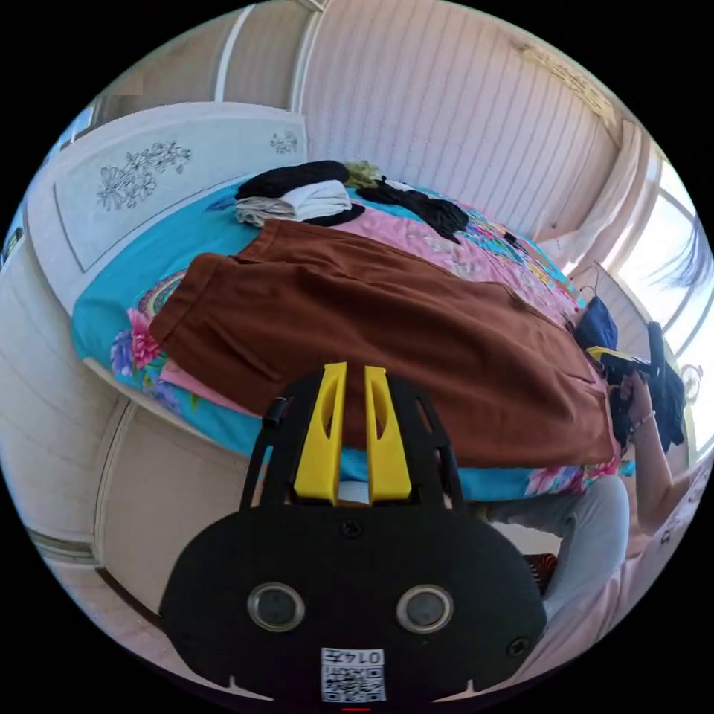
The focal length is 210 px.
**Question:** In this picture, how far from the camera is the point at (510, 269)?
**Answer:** 27.0 in

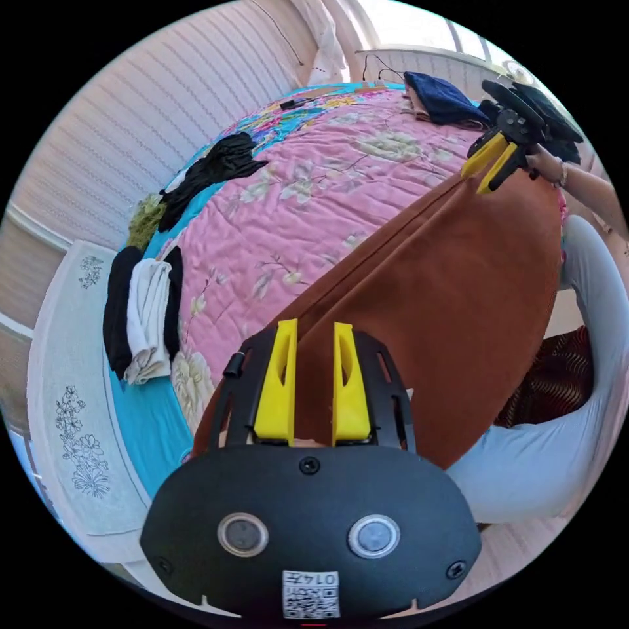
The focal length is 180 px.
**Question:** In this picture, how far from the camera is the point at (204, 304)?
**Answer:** 14.2 in

